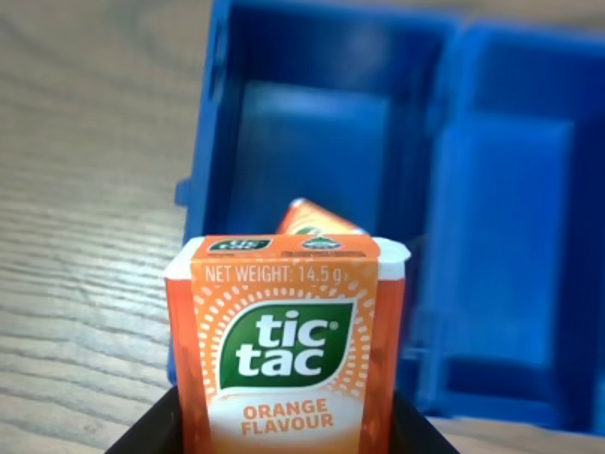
- For this image, determine the depth of the tray seen at (x=526, y=314). Reply in plain English.
- Looks like 25.7 centimeters.
- Estimate the distance between the camera and the orange candy box seen at (x=290, y=350). Reply in plain English.
- I'd estimate 7.2 centimeters.
- what depth is the surface at (x=265, y=124) at
Reply in plain English.
- It's about 25.1 centimeters away.
- i need the depth for the surface at (x=35, y=91)
Reply in plain English.
- Looks like 24.8 centimeters.
- What is the depth value of the surface at (x=244, y=257)? Reply in plain English.
- Roughly 7.0 centimeters from the viewpoint.
- From where the camera sits, does the surface at (x=244, y=386) lie nearer than the surface at (x=330, y=185)? Answer yes or no.
- yes
- So how far away from us is the surface at (x=327, y=396) in this picture? Reply in plain English.
- 7.3 centimeters from the camera.
